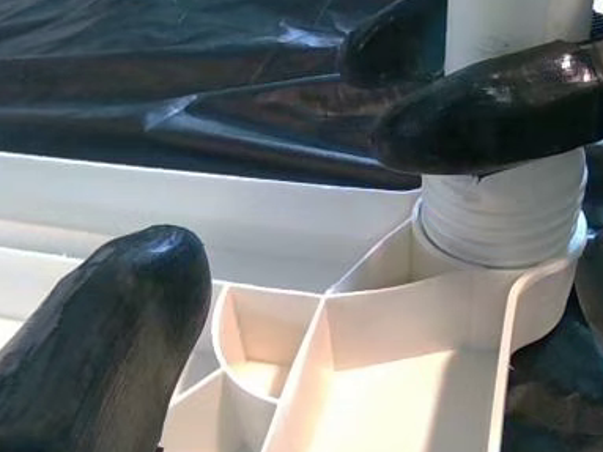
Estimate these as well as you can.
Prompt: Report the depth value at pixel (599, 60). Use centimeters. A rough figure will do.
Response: 14

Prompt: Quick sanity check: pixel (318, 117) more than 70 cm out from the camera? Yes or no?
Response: no

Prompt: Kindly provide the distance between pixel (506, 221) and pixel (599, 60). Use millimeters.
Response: 54

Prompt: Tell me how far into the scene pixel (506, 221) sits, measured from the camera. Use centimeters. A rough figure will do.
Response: 18

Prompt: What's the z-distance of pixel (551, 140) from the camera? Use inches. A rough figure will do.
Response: 6

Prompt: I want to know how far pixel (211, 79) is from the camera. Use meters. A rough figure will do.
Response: 0.35

